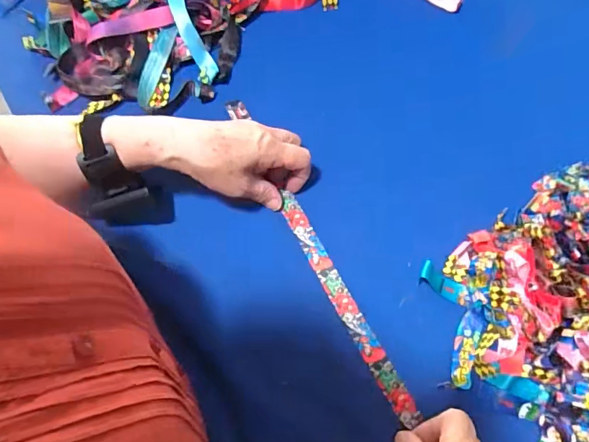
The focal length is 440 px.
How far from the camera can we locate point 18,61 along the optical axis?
583 mm

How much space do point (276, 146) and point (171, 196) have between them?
0.447ft

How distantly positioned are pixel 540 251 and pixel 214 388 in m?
0.347

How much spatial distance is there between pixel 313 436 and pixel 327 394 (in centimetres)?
3.8

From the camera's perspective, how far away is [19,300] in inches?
9.21

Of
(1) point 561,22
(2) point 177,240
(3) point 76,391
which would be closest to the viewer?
(3) point 76,391

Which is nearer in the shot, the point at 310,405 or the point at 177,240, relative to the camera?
the point at 310,405

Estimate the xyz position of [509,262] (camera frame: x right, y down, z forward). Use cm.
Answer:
(20.8, 4.0, 43.4)

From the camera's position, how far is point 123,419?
233 mm

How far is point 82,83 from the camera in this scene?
1.719 ft

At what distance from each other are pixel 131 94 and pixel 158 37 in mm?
82

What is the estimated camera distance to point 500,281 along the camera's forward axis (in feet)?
1.463

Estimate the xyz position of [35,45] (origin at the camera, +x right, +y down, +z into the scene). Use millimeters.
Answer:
(-343, -232, 578)

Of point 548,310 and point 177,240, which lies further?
point 177,240

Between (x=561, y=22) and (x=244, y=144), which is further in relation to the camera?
(x=561, y=22)

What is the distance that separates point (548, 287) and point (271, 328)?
0.276 metres

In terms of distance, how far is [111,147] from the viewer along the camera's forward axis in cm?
41.5

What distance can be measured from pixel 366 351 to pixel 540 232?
20.7 cm

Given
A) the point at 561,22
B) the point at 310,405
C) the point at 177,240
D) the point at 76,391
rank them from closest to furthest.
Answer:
the point at 76,391 < the point at 310,405 < the point at 177,240 < the point at 561,22

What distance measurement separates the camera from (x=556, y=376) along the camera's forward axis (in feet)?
1.385

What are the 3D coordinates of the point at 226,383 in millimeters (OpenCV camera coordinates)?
(-64, 151, 417)

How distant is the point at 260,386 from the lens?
0.418m

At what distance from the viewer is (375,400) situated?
417 millimetres
